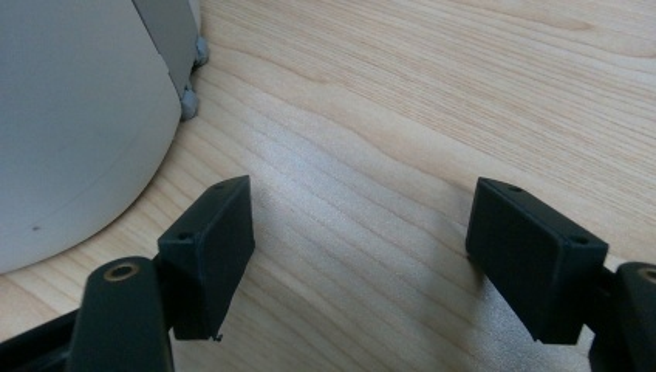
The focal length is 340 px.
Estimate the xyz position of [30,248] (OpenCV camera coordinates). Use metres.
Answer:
(-0.081, 0.017, 0.091)

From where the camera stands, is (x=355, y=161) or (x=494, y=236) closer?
(x=494, y=236)

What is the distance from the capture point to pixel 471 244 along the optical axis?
102mm

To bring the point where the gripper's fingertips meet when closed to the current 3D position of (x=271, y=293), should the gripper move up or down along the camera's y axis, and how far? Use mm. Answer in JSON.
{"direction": "down", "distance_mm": 25}

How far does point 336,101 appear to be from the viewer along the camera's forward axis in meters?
0.135

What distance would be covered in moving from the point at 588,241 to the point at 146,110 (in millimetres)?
114

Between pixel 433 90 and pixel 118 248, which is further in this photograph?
pixel 433 90

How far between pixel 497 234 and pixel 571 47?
124 millimetres

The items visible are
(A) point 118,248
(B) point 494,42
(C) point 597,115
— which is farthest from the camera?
(B) point 494,42

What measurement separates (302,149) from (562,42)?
0.130 meters

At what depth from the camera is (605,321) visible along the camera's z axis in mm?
60

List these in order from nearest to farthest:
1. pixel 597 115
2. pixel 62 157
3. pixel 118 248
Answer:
pixel 62 157 → pixel 118 248 → pixel 597 115

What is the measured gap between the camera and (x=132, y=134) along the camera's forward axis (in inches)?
3.83

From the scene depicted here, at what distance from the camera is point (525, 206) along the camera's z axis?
0.072 meters

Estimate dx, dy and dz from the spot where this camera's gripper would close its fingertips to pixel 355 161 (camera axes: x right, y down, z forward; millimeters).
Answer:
(1, -15, 9)

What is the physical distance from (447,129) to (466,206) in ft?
0.107

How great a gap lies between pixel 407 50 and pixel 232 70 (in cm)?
7.7

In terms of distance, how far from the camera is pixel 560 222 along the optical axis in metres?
0.067

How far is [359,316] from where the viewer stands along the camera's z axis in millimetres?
96

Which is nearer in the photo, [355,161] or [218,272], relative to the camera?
[218,272]

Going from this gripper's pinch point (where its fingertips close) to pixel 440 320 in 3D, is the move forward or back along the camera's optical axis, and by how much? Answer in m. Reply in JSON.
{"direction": "back", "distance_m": 0.017}

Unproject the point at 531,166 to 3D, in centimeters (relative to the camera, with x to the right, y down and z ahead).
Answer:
(7.3, -0.7, 12.0)

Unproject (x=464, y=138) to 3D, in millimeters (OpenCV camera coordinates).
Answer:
(51, -18, 126)

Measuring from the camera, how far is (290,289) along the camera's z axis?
3.92 inches

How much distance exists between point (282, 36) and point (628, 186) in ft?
0.486

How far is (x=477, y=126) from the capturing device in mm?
129

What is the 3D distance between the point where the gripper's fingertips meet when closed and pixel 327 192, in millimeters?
10
